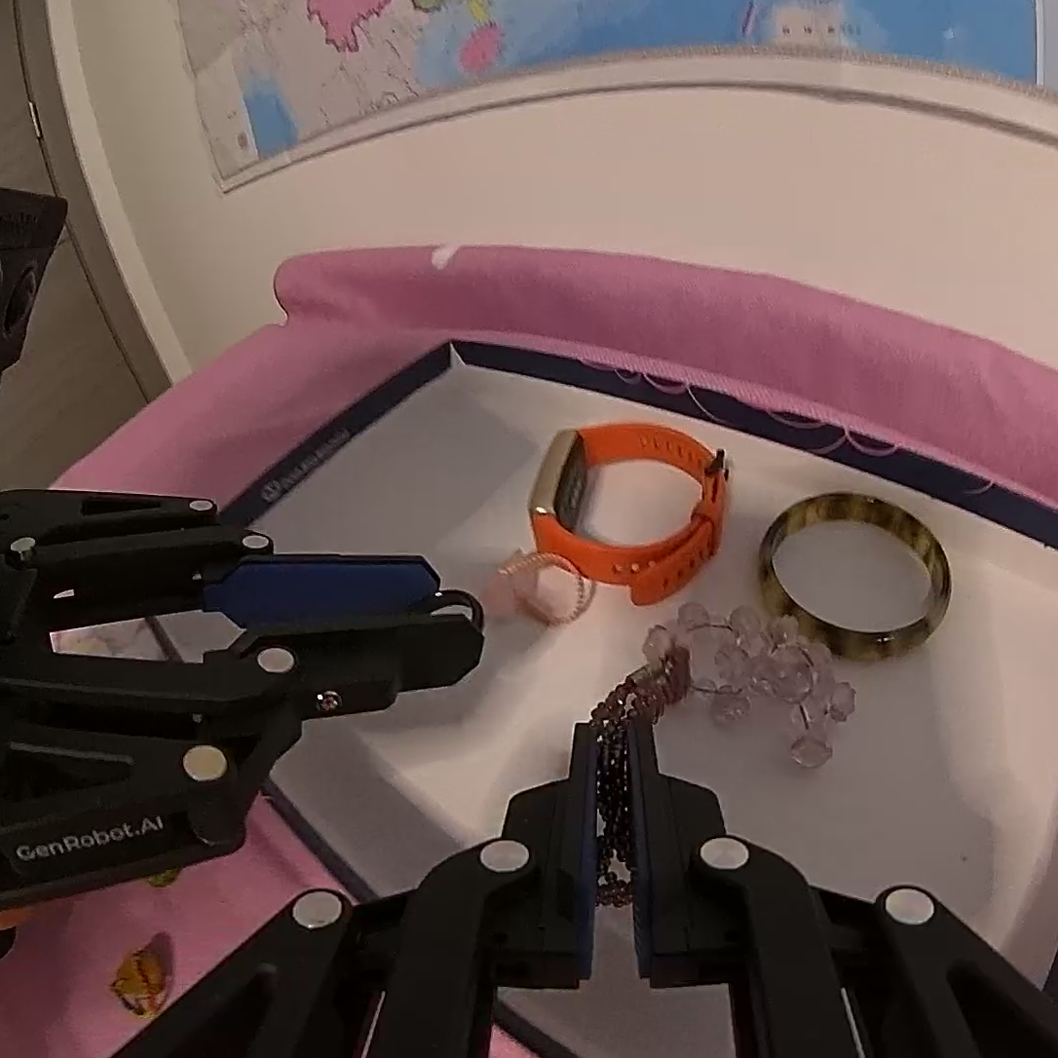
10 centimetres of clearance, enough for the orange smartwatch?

Yes.

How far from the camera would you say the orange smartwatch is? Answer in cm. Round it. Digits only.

17

